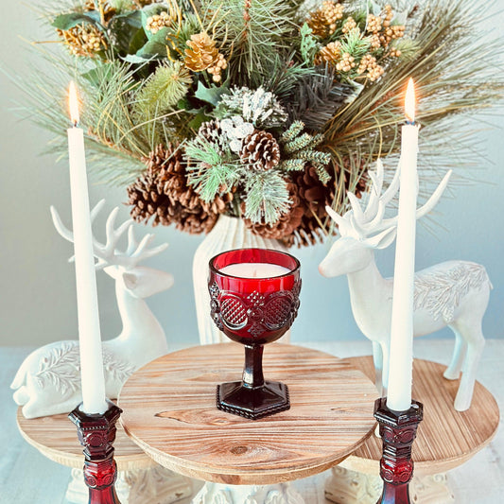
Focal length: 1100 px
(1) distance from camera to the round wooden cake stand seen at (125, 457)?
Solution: 106 centimetres
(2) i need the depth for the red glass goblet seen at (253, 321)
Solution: 94 centimetres
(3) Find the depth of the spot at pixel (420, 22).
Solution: 114 centimetres
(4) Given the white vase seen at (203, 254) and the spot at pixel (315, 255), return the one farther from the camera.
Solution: The spot at pixel (315, 255)
